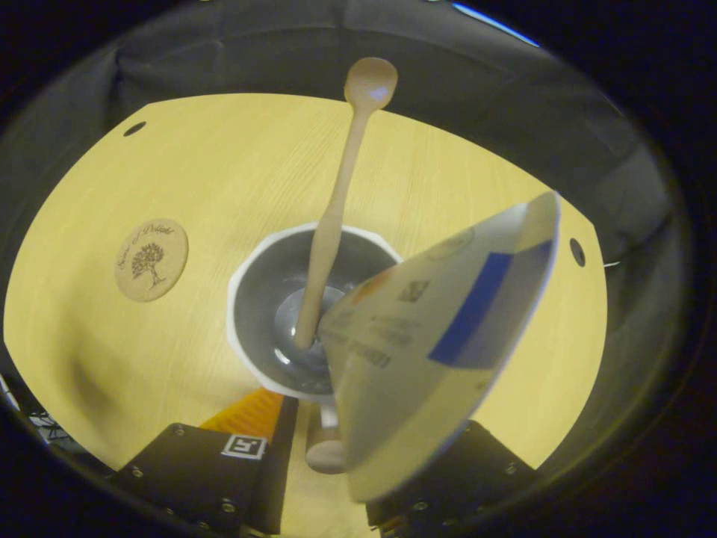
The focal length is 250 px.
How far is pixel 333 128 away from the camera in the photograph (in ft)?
0.874

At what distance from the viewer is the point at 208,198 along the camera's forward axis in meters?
0.197

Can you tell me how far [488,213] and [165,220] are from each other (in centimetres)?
35.7

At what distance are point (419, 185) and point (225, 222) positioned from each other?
205 mm

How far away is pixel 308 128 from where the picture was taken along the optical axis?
25.9 cm

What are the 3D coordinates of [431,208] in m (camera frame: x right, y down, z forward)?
(0.077, -0.070, 0.234)

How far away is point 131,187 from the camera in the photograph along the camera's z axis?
0.601ft

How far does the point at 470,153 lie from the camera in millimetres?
296

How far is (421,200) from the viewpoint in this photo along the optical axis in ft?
0.775

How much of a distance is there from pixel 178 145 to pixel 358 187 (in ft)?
0.880

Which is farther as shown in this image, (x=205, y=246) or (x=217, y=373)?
(x=205, y=246)

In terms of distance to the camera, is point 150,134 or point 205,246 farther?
point 150,134

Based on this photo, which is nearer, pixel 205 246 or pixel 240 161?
pixel 205 246

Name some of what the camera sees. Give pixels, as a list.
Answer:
- cup (263, 300)

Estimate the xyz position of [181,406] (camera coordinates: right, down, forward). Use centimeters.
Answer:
(-14.1, 13.0, 12.4)

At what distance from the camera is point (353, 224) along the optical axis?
0.698 ft

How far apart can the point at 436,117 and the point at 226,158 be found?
0.395 m

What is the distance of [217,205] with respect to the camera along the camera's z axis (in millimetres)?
196
